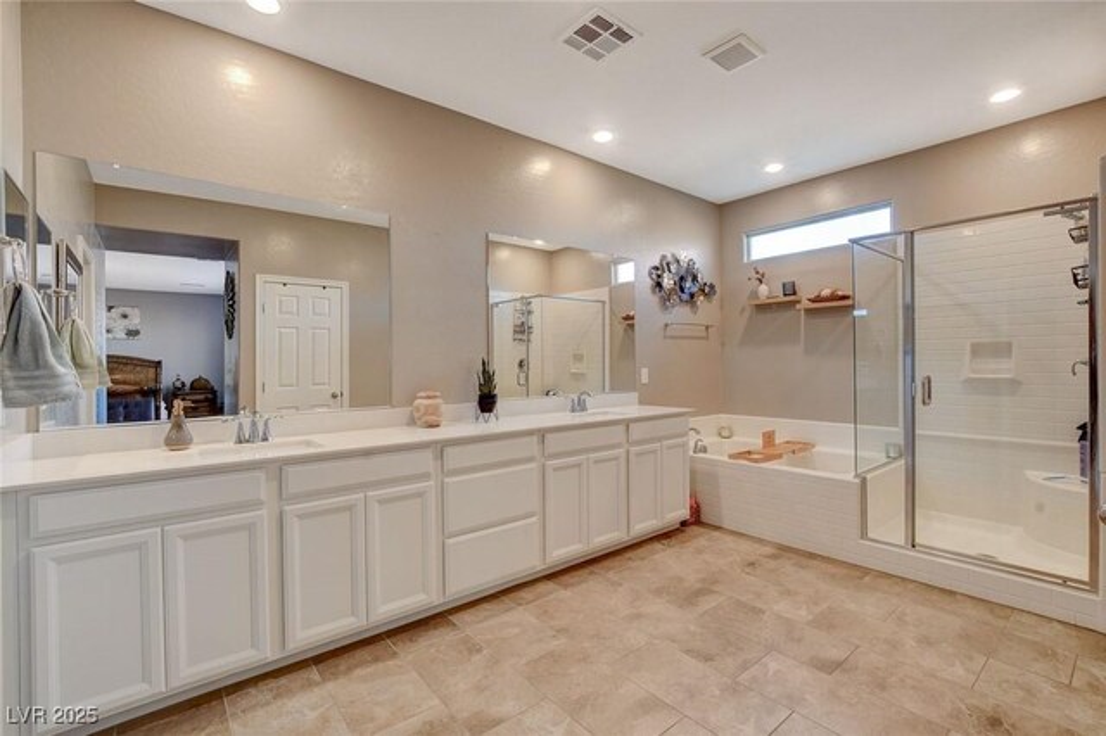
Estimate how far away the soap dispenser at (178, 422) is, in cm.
213.3
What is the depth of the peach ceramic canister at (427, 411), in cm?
272.3
